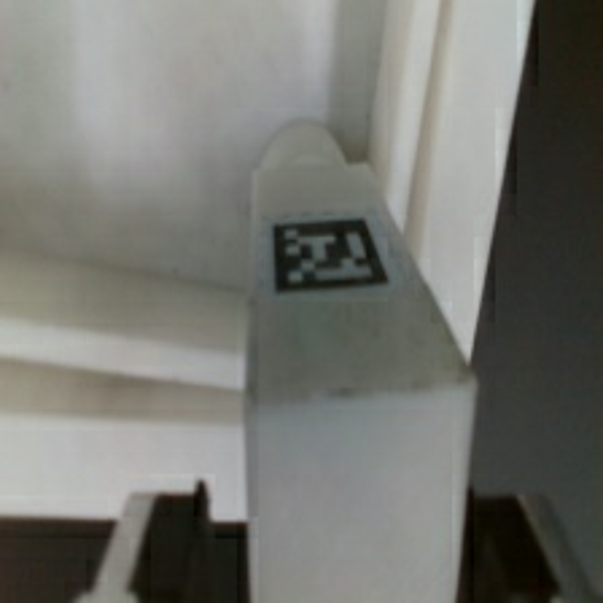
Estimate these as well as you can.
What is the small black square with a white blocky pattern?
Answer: A printed fiducial marker
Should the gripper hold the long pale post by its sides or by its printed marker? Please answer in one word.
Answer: Sides
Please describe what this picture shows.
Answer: A pale, rectangular post bearing a black-and-white square marker extends towards a white panelled structure, with dark gripper parts visible at the lower edge.
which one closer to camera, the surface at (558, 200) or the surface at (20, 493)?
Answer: The surface at (20, 493).
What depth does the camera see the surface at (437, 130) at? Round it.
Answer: 11 cm.
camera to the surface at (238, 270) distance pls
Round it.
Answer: 14 cm.
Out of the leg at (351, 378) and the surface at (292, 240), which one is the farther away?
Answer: The surface at (292, 240).
